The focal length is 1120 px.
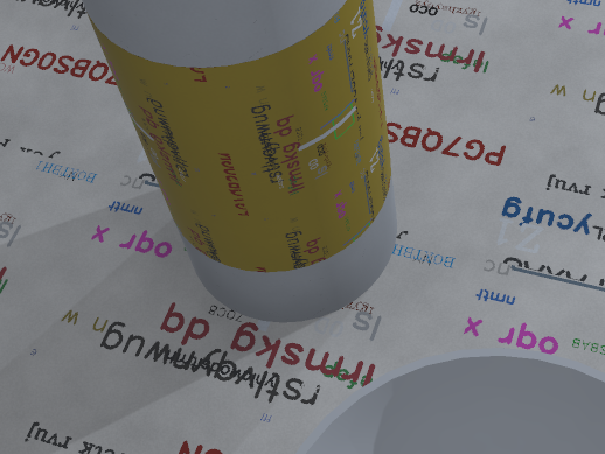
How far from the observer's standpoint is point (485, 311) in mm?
438

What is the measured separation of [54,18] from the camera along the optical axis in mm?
556

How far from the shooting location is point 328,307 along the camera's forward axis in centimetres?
44.2

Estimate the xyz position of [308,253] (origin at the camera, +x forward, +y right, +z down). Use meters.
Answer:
(0.406, 0.002, 0.010)

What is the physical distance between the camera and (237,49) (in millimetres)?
312

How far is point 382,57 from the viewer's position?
515 millimetres

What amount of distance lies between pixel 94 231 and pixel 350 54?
0.184m

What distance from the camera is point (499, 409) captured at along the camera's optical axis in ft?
1.271

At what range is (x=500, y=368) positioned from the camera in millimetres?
379

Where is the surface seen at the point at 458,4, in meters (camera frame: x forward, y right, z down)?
(0.526, 0.074, -0.106)

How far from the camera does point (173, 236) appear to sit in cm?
47.6

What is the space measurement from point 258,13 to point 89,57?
0.830 feet

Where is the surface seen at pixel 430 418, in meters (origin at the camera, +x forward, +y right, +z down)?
(0.388, 0.044, 0.066)

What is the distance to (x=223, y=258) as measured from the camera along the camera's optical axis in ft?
1.355
